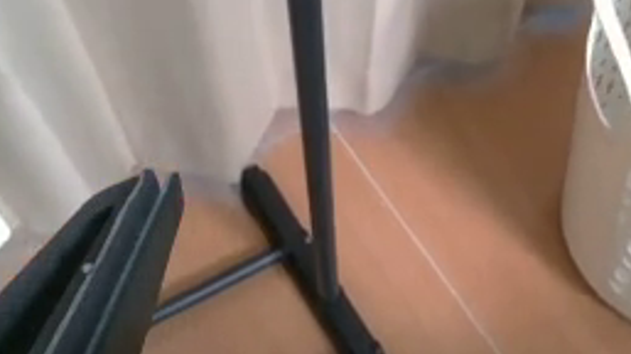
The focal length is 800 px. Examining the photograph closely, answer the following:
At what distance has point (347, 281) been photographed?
948 millimetres

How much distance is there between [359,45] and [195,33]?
0.22 meters

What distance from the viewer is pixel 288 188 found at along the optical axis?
3.360 feet

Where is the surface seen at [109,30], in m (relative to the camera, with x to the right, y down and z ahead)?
(-0.194, -0.139, 0.807)

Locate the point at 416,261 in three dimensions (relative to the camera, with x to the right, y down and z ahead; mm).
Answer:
(121, 101, 959)

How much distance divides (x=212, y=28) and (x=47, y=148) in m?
0.19

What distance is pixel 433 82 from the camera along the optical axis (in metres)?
1.12

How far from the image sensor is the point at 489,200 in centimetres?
100.2

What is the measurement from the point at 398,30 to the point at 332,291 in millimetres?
327

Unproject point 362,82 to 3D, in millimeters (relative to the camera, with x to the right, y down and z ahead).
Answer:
(58, -115, 992)

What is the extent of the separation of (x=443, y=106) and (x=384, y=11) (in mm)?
226

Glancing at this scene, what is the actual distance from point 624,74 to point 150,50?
1.494ft

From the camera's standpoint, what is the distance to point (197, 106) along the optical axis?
88.6 cm

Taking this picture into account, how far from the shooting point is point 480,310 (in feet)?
3.01

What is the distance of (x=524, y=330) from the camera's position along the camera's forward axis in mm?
899

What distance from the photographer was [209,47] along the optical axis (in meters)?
0.81

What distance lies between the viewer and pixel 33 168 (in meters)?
0.80

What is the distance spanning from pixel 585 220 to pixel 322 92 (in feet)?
1.24

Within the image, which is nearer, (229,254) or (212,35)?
(212,35)
